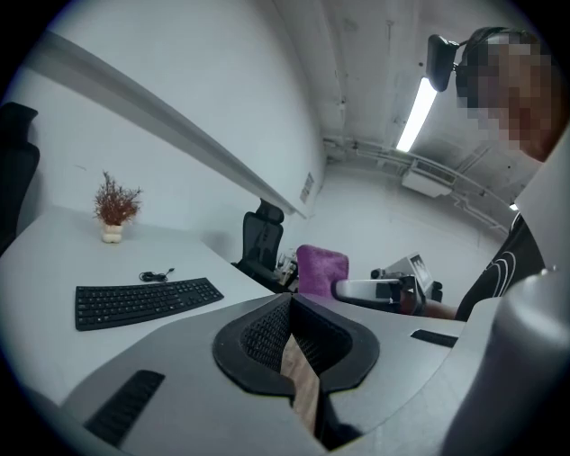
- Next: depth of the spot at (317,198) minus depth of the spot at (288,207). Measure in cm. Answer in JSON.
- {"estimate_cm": 76}
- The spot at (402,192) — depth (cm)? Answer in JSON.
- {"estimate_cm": 245}
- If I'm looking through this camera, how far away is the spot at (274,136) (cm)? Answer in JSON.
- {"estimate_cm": 131}
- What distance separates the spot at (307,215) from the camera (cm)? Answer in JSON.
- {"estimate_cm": 305}
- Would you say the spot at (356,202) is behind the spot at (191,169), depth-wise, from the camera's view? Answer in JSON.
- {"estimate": true}
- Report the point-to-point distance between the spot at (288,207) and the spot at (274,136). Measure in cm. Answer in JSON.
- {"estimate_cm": 129}
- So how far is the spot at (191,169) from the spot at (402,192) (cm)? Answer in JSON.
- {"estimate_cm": 375}
